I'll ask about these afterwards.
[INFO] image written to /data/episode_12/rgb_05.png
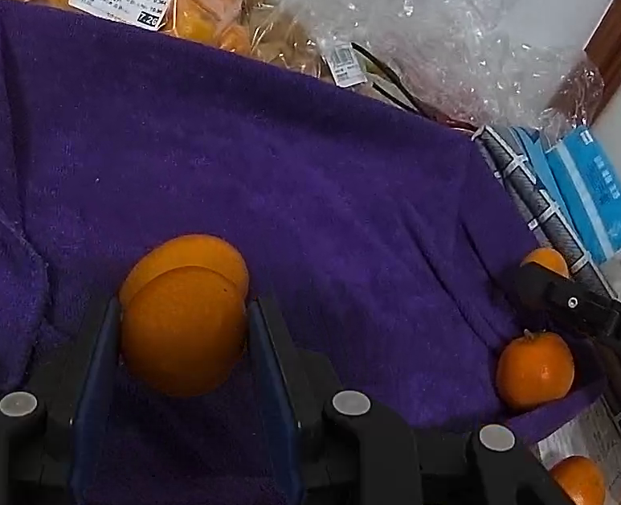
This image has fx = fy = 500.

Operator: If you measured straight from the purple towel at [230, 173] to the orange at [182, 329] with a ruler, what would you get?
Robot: About 5.1 inches, straight-line.
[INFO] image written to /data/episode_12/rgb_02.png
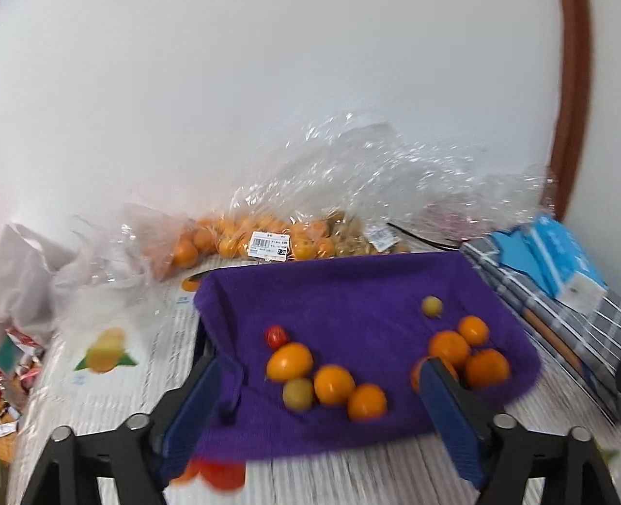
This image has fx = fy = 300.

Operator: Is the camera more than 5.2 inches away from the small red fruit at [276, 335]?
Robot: yes
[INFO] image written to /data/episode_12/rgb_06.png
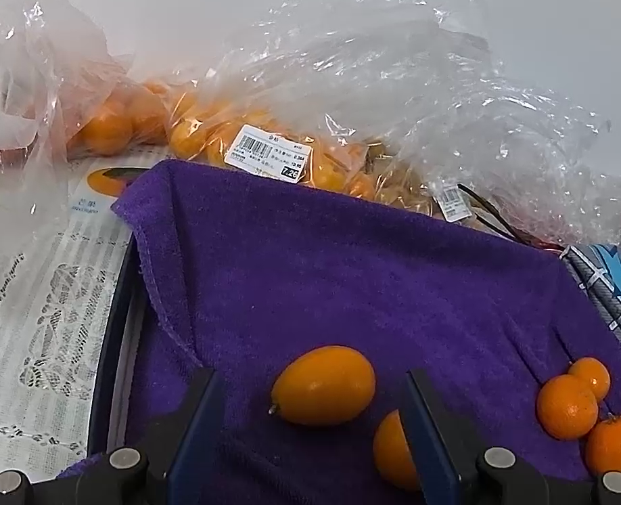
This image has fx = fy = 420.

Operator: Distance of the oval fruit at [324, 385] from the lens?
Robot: Roughly 5.9 inches.
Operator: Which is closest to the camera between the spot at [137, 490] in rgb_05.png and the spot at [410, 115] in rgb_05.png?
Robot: The spot at [137, 490] in rgb_05.png is in front.
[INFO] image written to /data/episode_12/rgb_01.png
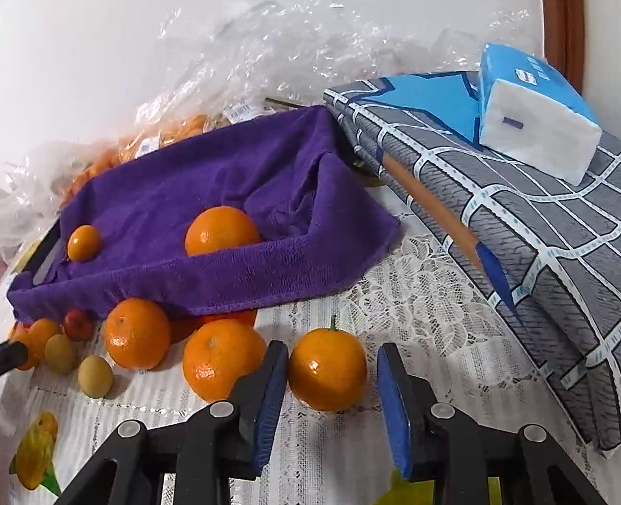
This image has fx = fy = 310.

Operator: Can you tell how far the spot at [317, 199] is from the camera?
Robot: Maybe 6.8 inches.
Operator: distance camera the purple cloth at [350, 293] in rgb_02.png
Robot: Close to 13.8 inches.
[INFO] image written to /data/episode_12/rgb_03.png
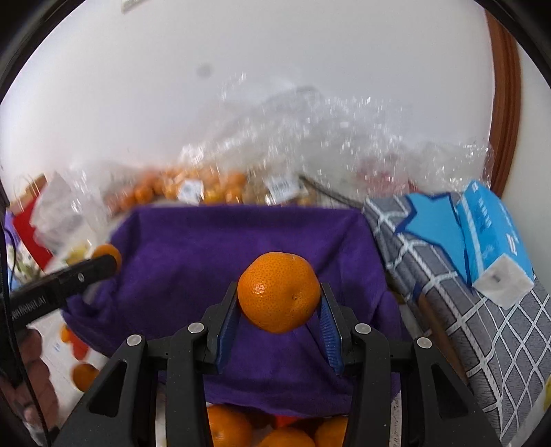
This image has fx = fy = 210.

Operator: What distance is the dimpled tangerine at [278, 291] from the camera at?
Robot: The dimpled tangerine at [278, 291] sits about 3.9 inches away.
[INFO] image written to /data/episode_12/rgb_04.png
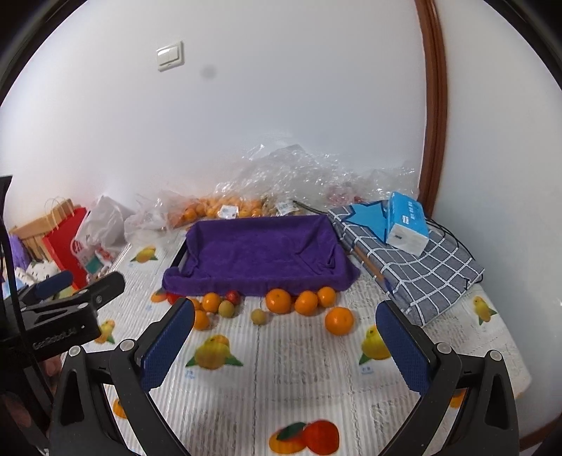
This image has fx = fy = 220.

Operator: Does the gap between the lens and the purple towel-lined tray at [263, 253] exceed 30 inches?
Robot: no
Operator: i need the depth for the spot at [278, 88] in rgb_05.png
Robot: Somewhere near 10.2 inches.
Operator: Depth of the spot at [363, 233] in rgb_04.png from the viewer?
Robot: Looks like 16.7 inches.
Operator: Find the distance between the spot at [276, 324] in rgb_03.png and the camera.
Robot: The spot at [276, 324] in rgb_03.png sits about 3.8 inches away.
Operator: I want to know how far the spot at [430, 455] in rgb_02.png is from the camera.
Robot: 7.5 inches from the camera.
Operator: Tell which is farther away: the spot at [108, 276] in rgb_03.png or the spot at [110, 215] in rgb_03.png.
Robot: I'd go with the spot at [110, 215] in rgb_03.png.
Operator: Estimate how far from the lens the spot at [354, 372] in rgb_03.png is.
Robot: That's 2.5 inches.
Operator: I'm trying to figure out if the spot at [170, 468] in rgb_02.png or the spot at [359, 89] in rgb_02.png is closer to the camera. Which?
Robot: the spot at [170, 468] in rgb_02.png
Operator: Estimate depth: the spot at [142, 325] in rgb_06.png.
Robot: Roughly 6.3 inches from the viewpoint.
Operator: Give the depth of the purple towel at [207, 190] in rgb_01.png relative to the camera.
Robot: It's roughly 10.6 inches from the lens.
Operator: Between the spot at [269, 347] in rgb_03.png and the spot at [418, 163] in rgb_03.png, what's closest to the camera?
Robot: The nearer one is the spot at [269, 347] in rgb_03.png.
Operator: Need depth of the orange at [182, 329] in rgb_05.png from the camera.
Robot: It's about 4.5 inches away.
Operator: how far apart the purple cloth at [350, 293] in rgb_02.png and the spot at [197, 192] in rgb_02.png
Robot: Estimated: 11.7 inches.
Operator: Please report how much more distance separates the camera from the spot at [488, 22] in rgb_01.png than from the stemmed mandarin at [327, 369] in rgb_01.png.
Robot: 8.7 inches.
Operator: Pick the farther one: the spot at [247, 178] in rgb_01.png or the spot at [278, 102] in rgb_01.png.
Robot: That's the spot at [278, 102] in rgb_01.png.
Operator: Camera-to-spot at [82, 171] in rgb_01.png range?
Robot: I'd estimate 15.4 inches.
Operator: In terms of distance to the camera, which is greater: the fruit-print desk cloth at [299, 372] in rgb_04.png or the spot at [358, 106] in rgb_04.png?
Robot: The spot at [358, 106] in rgb_04.png is farther.
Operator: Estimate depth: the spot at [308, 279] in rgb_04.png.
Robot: It's roughly 13.7 inches from the lens.
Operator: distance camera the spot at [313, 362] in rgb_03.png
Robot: Around 5.5 inches.
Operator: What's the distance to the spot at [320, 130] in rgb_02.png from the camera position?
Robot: I'd estimate 17.3 inches.
